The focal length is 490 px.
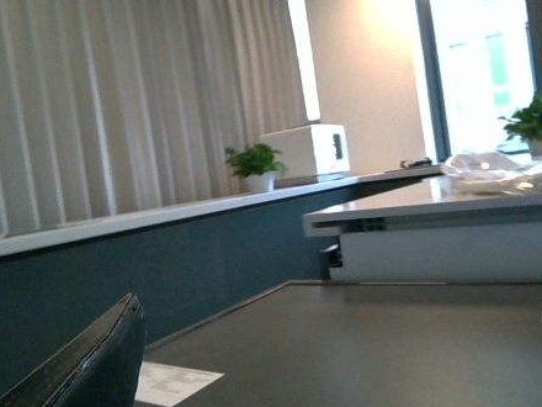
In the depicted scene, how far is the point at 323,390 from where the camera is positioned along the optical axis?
44.7 centimetres

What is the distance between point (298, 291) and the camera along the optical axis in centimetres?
85.9

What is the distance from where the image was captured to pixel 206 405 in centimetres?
45.3

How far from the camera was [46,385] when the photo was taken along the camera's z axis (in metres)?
0.074

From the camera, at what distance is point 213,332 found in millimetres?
688

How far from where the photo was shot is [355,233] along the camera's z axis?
2.708 feet

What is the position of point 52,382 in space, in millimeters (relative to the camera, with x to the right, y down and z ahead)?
(-33, 27, 75)

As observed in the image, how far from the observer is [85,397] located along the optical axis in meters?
0.078

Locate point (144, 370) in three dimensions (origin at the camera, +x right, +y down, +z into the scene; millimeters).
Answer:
(-141, 187, 559)

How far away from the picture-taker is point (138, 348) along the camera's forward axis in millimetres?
98

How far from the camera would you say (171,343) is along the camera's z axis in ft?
2.181
